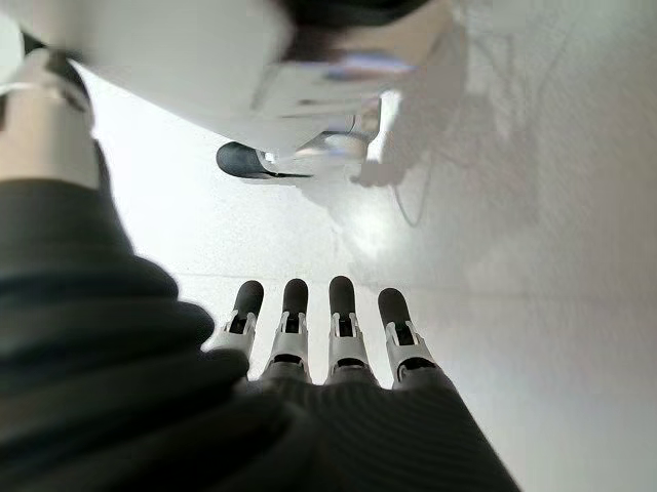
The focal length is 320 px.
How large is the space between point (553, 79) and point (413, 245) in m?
0.356

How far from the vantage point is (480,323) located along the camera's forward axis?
0.590 metres

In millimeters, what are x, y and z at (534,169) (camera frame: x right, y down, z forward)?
(392, -100, 559)

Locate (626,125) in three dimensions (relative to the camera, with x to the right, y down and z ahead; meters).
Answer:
(0.522, -0.167, 0.530)

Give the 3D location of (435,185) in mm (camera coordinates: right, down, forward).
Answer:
(237, -78, 587)

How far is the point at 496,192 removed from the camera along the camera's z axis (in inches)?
22.50

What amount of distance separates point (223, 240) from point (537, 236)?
1.905 feet

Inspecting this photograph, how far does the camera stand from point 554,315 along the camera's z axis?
1.865 feet

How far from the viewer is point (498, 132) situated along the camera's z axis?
1.853ft

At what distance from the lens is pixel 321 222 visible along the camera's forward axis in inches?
24.69

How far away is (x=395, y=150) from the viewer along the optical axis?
1.952 ft

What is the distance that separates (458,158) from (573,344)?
0.379m

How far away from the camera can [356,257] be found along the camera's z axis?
620 millimetres

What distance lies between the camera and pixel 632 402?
0.554 m

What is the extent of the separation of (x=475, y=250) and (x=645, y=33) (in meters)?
0.431

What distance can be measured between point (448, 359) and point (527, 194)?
0.327 metres

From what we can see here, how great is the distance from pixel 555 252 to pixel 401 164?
30.0 centimetres

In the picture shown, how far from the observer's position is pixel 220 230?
0.663 meters
